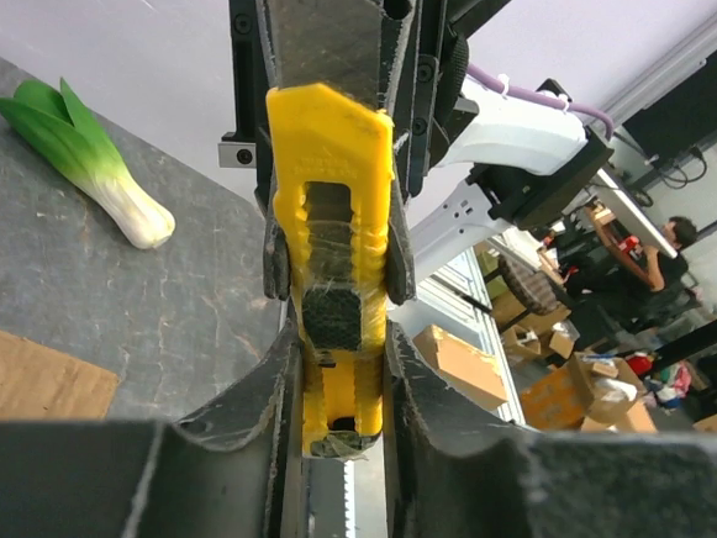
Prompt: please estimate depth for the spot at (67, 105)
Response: 55.8 cm

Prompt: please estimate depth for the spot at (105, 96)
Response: 71.9 cm

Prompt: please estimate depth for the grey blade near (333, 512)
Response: 56.6 cm

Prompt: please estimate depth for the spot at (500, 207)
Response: 50.1 cm

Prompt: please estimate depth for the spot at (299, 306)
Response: 11.0 cm

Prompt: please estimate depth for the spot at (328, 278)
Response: 10.5 cm

